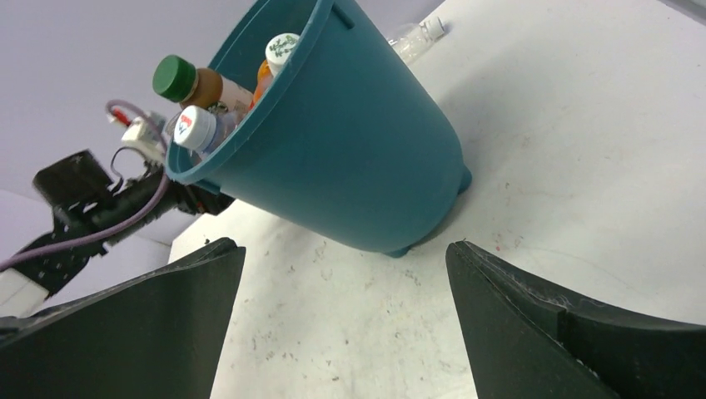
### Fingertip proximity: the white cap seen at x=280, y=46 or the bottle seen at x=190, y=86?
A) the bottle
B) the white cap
B

